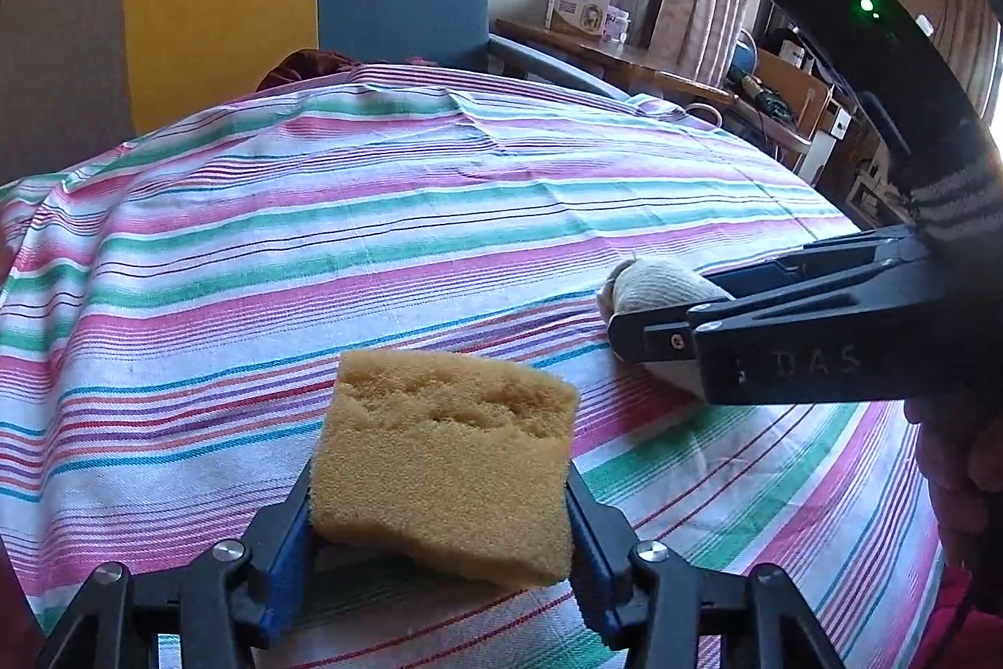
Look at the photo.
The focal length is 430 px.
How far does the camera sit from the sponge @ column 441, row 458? Somewhere near 4.1 inches.
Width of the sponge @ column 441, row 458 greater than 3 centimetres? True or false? True
